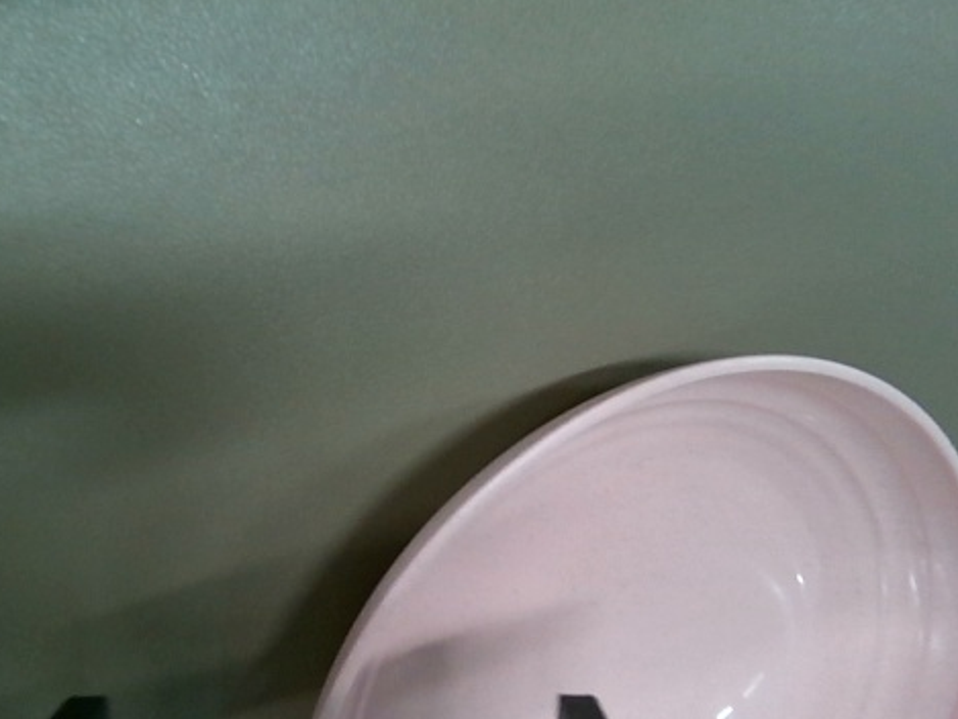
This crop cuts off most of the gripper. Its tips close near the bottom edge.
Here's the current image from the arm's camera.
What tool-frame translation puts the tip on the pink plate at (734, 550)? (Unit: millimetres)
Right by 99 millimeters, up by 25 millimeters, forward by 37 millimeters.
